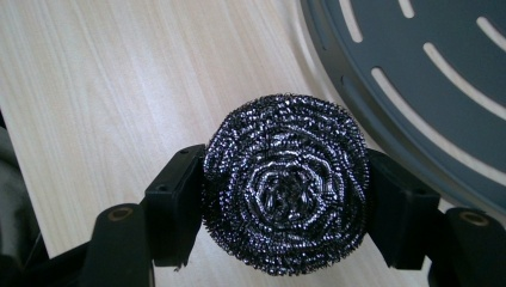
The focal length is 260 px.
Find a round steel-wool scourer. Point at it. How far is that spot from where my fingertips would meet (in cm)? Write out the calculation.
Where the fingertips would meet: at (273, 158), depth ≈ 11.2 cm
Round steel-wool scourer: at (285, 205), depth ≈ 6.5 cm
Forward = object depth − fingertip depth = 6.5 − 11.2 = -4.7 cm
Right of the fingertips ≈ 0.0 cm
Down from the fingertips ≈ 0.9 cm
Distance = √(forward² + right² + down²) = √((-4.7)² + 0.0² + 0.9²) = 4.8 cm
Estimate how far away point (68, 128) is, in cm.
19.3
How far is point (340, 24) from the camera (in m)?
0.19
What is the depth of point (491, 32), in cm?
17.9
